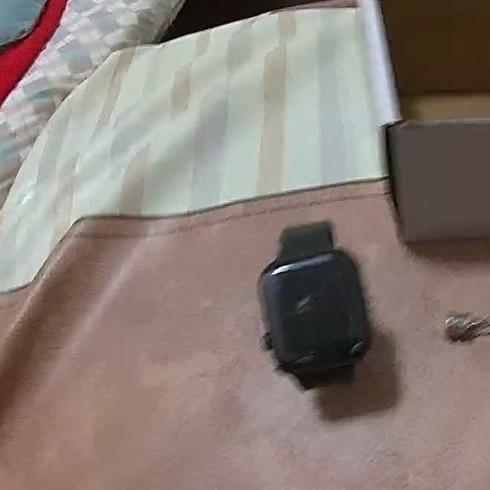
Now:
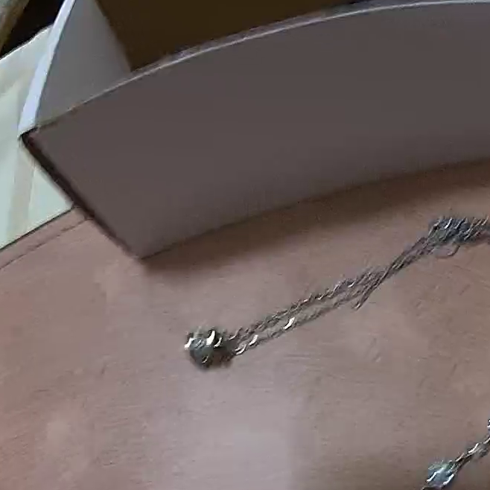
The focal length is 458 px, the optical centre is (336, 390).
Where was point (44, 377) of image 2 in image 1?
hidden
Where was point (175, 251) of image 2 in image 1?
[429, 245]
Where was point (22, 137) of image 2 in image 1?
[387, 126]
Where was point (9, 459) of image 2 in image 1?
[248, 374]
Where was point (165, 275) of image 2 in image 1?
[422, 263]
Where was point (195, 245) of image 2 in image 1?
[447, 247]
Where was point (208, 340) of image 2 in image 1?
[464, 321]
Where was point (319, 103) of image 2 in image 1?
out of view
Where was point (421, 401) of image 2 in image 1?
out of view
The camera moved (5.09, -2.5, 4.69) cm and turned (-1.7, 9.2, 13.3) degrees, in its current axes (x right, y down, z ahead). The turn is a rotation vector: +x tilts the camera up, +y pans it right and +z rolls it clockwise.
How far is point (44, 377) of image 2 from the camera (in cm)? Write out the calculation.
In image 1: hidden, so can't triangulate
Depth by eye: about 14.0 cm
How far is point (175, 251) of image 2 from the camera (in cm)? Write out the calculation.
In image 1: (429, 245)
Lens distortion: too large to triangulate
Depth by eye: about 14.7 cm
